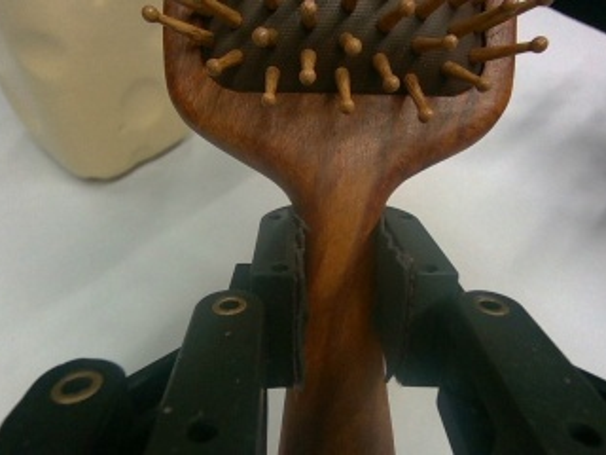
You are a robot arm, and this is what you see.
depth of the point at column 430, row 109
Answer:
7.6 cm
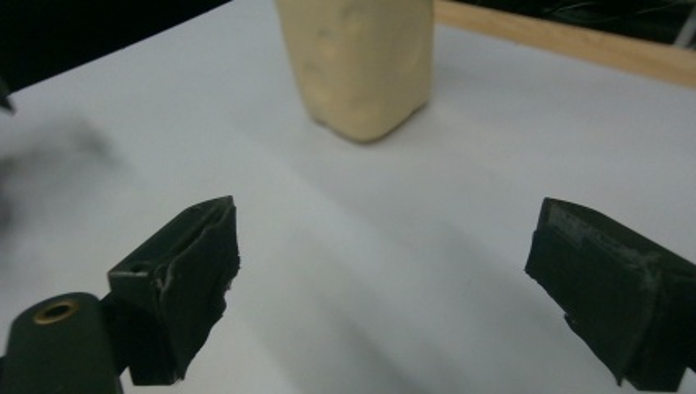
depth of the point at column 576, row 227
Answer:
7.8 cm
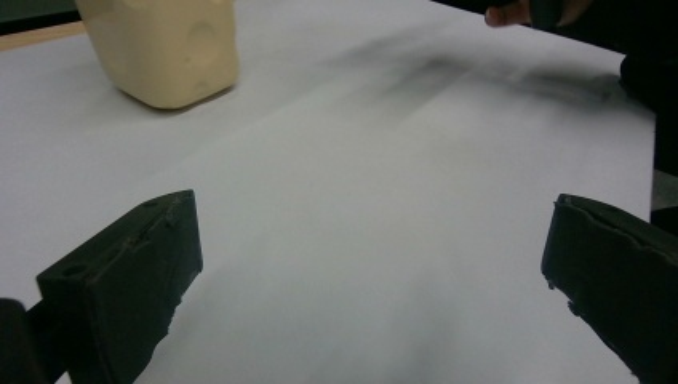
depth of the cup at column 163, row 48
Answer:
22.5 cm
